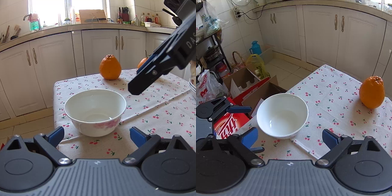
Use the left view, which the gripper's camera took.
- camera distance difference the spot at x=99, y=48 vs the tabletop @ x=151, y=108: 29.3 in
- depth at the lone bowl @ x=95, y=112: 9.8 in
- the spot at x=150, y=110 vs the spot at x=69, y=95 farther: the spot at x=69, y=95
